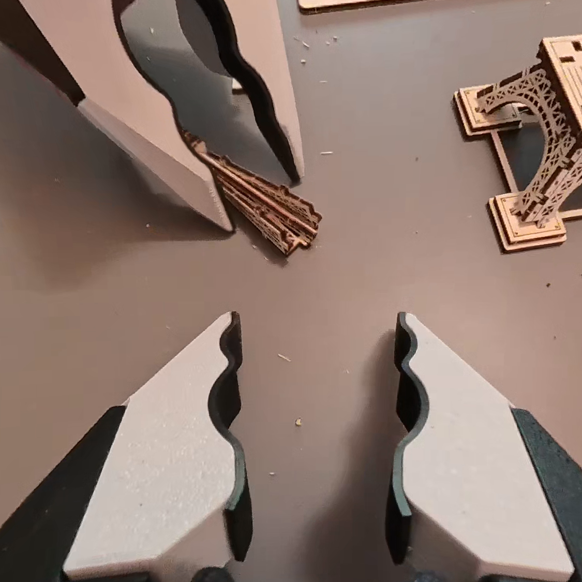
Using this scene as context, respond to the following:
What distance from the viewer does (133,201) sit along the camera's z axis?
197mm

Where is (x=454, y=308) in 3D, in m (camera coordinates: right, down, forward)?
(0.065, 0.008, 0.160)

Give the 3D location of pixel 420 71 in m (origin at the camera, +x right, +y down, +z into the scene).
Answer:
(0.065, -0.104, 0.217)

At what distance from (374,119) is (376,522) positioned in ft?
0.572

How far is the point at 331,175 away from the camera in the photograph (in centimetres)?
19.4

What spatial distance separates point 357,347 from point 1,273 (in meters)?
0.151

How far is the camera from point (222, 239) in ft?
0.605

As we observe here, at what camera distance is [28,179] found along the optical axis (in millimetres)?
207

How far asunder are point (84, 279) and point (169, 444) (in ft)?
0.405

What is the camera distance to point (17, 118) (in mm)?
225

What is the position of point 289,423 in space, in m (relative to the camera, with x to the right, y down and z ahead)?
(0.000, 0.049, 0.146)

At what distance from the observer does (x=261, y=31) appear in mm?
162

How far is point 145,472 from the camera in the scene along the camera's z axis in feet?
0.241

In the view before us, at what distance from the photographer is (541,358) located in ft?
0.486

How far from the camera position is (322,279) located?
0.171 metres

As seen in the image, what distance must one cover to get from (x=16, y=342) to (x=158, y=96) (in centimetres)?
10.8
